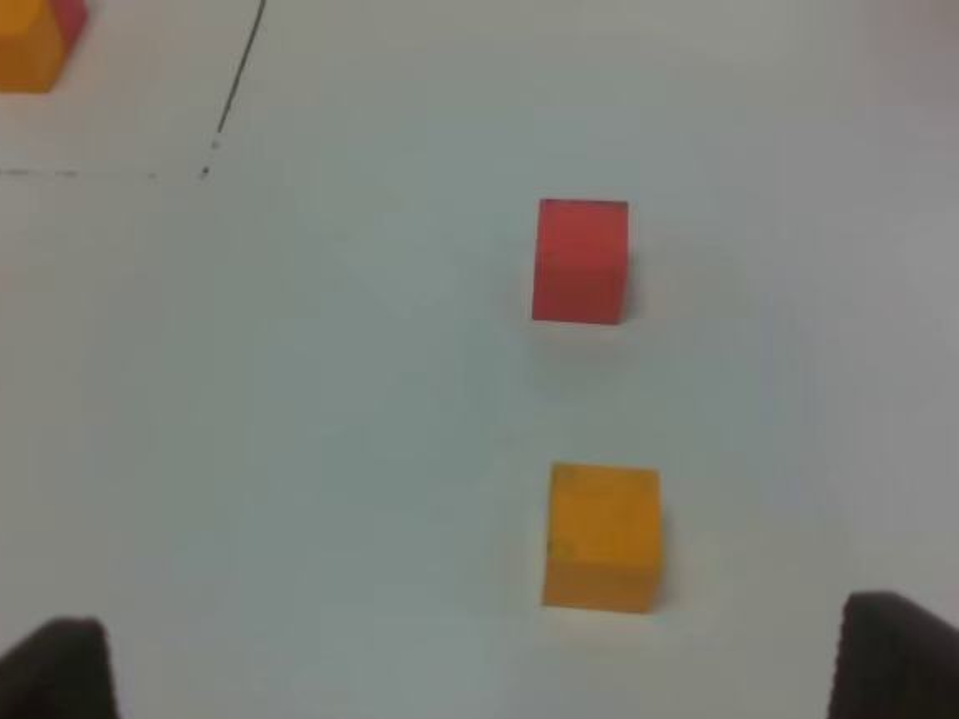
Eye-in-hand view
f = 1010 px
How much is the width of the orange cube @ (605, 535)? Reply in plain English.
Answer: To grasp the orange cube @ (605, 535), the gripper must open about 1.6 inches.
Compare the red cube @ (580, 258) with the orange cube @ (605, 535): which one is closer to the camera? Reply in plain English.
Answer: Depth-wise, of the red cube @ (580, 258) and the orange cube @ (605, 535), the nearer is the orange cube.
